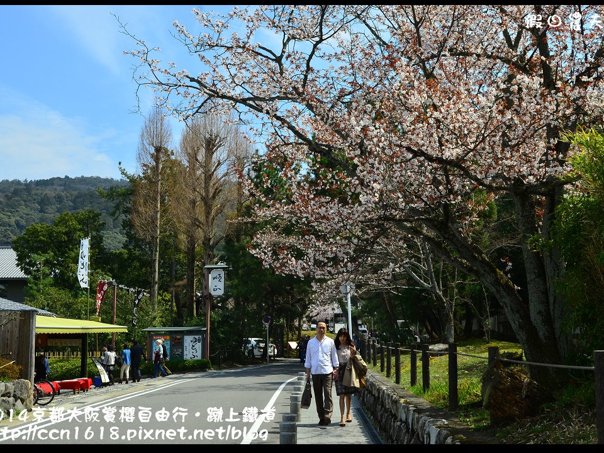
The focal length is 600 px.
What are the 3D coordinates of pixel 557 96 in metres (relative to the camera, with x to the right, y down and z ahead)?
(4.29, -2.18, 10.13)

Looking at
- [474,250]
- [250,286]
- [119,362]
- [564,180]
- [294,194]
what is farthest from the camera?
[250,286]

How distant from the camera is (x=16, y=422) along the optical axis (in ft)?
42.7

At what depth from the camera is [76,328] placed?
20.2 meters

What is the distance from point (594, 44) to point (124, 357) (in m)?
21.0

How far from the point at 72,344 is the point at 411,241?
15.3m

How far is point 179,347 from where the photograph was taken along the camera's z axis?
33572 millimetres

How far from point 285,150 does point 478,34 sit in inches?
189

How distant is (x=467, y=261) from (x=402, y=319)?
27997 mm

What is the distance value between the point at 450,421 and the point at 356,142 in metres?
5.91

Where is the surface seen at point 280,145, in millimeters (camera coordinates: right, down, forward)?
(-473, -1811, 13433)

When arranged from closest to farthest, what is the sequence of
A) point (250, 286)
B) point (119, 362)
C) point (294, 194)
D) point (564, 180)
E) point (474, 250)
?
point (564, 180), point (474, 250), point (294, 194), point (119, 362), point (250, 286)

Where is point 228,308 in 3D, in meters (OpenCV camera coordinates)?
(-5.80, 6.50, 47.40)

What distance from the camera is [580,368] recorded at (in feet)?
14.0

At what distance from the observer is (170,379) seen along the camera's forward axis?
87.0ft

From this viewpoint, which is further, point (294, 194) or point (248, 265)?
point (248, 265)

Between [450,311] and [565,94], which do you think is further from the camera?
[450,311]

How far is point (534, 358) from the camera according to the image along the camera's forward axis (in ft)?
30.2

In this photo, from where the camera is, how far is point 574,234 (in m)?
6.76

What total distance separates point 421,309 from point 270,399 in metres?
18.3

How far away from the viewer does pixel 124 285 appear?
51.6m

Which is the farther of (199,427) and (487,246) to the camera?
(487,246)

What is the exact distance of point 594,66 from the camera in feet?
34.9
